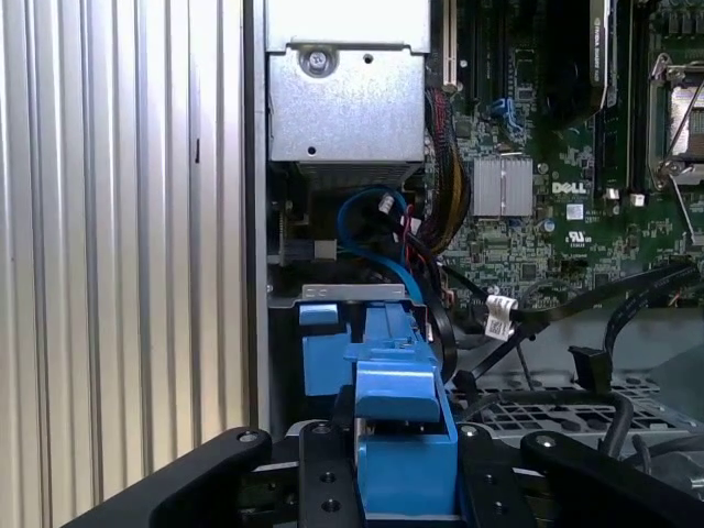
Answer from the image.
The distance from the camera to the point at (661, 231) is 13.0 inches.
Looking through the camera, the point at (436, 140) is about 9.6 inches away.
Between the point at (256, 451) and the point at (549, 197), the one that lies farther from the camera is the point at (549, 197).
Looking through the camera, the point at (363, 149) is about 6.8 inches away.
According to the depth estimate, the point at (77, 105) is 12.8 inches from the camera.
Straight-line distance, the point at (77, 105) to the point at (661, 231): 17.9 inches.
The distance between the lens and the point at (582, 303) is 7.9 inches.
